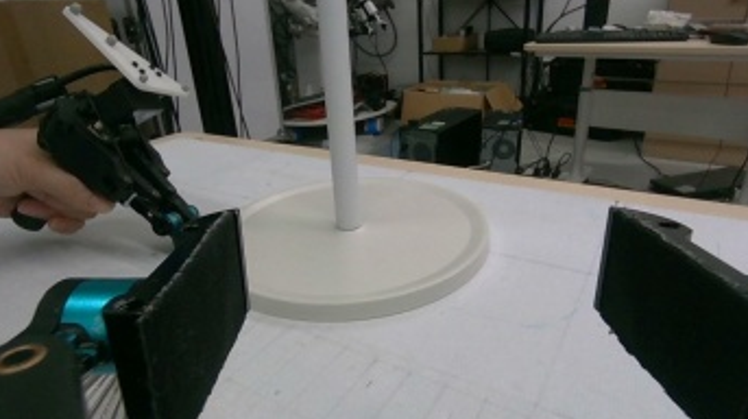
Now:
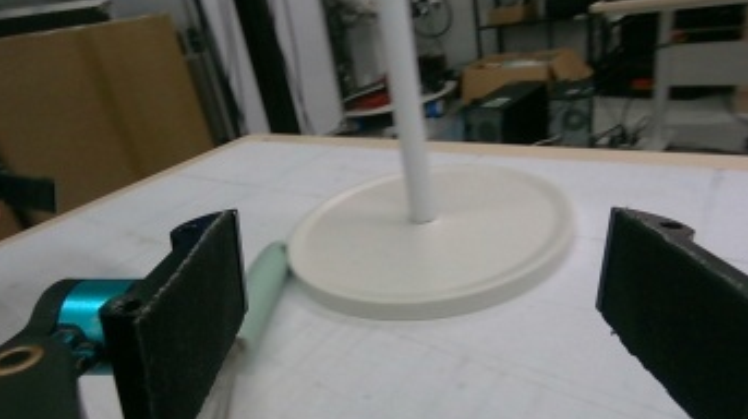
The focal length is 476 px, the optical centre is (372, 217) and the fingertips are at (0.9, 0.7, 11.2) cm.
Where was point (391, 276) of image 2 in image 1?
[312, 278]
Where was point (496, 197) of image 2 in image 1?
[419, 211]
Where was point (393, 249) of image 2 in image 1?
[316, 253]
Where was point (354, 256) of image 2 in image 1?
[277, 257]
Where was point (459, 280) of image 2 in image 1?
[376, 285]
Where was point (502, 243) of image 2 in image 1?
[421, 253]
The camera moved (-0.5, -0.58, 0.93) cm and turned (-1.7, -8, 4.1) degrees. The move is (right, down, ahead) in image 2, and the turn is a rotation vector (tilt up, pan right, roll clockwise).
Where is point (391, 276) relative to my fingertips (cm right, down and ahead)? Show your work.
Same point in image 1: (312, 278)
Lens distortion: small
Corrected for the turn = (312, 278) rotated by (1.7, 8, -4.1) degrees = (383, 265)
Shift in y = 265 - 276 = -11 px
Pixels from centre = 265 - 217 = 48 px
Depth = (focal length * move down - pixels from centre * move ahead) / shift = (476 * (-0.58) - 48 * 0.93) / (-11) = (-276.08 - 44.64) / (-11) = -320.72 / (-11) = 29.2 cm
Right of the camera = (x - centre x) * depth / focal length = (391 - 372) * 29.2 / 476 = 1.2 cm
Down from the camera = (y - centre y) * depth / focal length = (276 - 217) * 29.2 / 476 = 3.6 cm
Offset = (right, down, depth) - fingertips = (1.2, 3.6, 29.2) - (0.9, 0.7, 11.2) = (0.3, 2.9, 18.0) cm
Between the fingers? no
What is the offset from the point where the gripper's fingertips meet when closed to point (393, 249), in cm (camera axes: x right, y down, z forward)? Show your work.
Same point in image 1: (316, 253)
Lens distortion: small
Corrected for the turn = (316, 253) rotated by (1.7, 8, -4.1) degrees = (385, 240)
Shift in y = 240 - 249 = -9 px, too small to triangulate
Depth ~ 32.2 cm
Right of the camera = (x - centre x) * depth / focal length = (393 - 372) * 32.2 / 476 = 1.4 cm
Down from the camera = (y - centre y) * depth / focal length = (249 - 217) * 32.2 / 476 = 2.2 cm
Offset = (right, down, depth) - fingertips = (1.4, 2.2, 32.2) - (0.9, 0.7, 11.2) = (0.5, 1.5, 21.0) cm
Between the fingers? no
